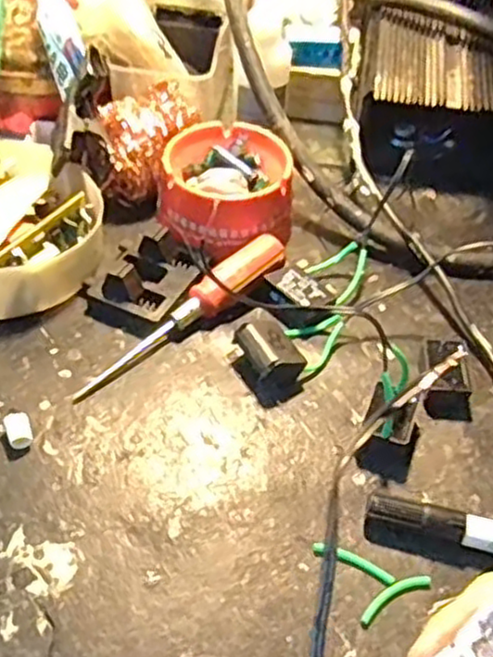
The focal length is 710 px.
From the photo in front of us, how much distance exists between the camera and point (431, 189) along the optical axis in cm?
52.5

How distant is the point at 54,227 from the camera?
1.333 ft

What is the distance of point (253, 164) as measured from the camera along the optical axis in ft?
1.552

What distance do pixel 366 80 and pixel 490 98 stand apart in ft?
0.262

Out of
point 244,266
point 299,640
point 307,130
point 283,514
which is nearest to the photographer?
point 299,640

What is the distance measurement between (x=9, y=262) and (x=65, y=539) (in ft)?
0.525

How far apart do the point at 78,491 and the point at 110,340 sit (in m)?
0.101

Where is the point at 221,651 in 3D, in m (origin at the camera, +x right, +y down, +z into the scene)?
(-0.011, 0.138, 0.286)

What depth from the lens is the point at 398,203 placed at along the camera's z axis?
0.496 meters

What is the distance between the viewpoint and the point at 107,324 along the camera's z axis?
16.27 inches

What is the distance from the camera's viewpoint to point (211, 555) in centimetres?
31.5

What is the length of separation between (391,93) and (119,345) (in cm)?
24.8

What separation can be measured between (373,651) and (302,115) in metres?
0.397

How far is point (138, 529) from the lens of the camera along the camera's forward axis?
320 mm

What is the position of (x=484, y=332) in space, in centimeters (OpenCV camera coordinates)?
(13.8, 0.4, 42.9)

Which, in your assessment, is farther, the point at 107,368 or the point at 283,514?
the point at 107,368

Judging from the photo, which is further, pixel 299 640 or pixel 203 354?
pixel 203 354

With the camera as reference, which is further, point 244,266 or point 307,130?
point 307,130

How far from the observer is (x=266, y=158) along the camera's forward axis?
0.474 metres

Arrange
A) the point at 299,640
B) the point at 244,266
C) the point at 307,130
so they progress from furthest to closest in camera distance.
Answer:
the point at 307,130 > the point at 244,266 > the point at 299,640

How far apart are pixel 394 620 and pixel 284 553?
0.057 metres

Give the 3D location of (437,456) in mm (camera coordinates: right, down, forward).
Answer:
(98, 67, 368)

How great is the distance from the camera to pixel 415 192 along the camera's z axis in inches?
20.67
